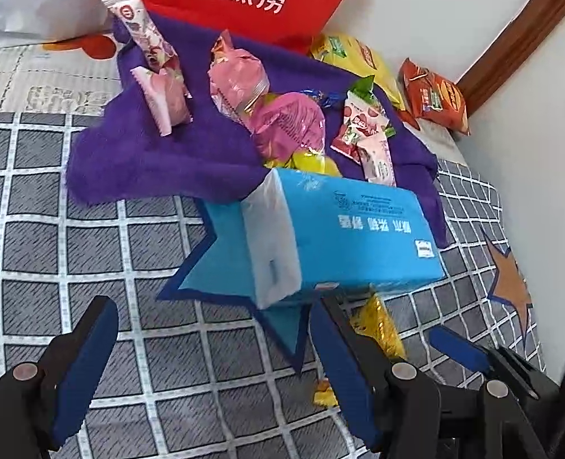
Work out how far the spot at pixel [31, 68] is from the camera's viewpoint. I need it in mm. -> 235 millimetres.
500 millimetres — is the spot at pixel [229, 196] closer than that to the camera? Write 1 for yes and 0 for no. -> 1
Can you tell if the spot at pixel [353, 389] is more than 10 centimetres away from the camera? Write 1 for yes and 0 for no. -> 0
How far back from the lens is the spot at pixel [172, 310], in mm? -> 207 millimetres.
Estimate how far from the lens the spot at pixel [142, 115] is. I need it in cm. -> 22.6 centimetres.
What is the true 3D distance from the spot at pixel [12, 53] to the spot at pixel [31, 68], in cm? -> 3.9 centimetres.
